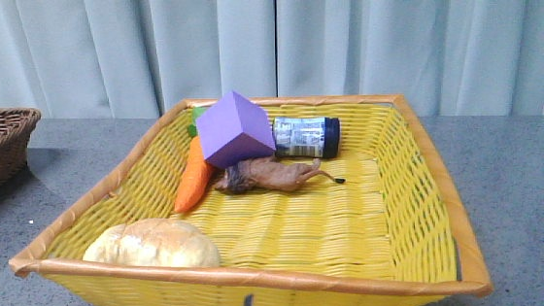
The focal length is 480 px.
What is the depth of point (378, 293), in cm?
26.9
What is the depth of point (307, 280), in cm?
27.4
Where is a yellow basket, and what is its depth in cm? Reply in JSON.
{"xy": [363, 250], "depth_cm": 40.8}
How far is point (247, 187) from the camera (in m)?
0.51
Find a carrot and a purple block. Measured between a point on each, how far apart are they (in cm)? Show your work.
Carrot: pixel (197, 174), depth ≈ 50.6 cm
Purple block: pixel (234, 128), depth ≈ 49.4 cm
Gap across the image ≈ 6.0 cm
Depth gap = 50.6 − 49.4 = 1.2 cm
Straight-line distance = √(gap across the image² + depth gap²) = √(6.0² + 1.2²) = 6.1 cm
